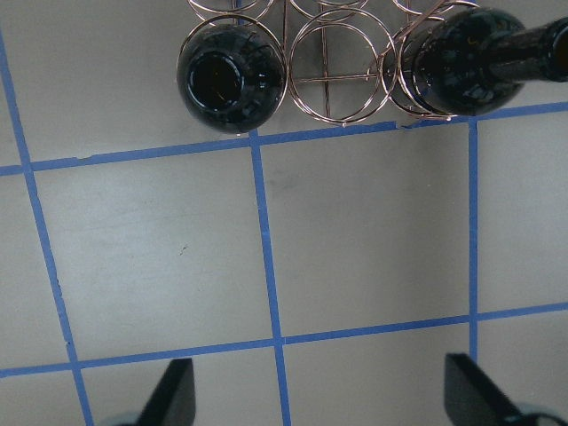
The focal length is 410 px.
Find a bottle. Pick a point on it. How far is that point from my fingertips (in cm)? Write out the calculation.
Where the fingertips would meet: at (317, 364), depth ≈ 16.0 cm
Bottle: at (232, 71), depth ≈ 18.2 cm
Forward = object depth − fingertip depth = 18.2 − 16.0 = 2.2 cm
Right of the fingertips ≈ -3.6 cm
Down from the fingertips ≈ -12.2 cm
Straight-line distance = √(forward² + right² + down²) = √(2.2² + (-3.6)² + (-12.2)²) = 12.9 cm
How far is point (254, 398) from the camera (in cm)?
50.9
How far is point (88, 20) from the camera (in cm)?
40.7
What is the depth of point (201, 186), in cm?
44.9
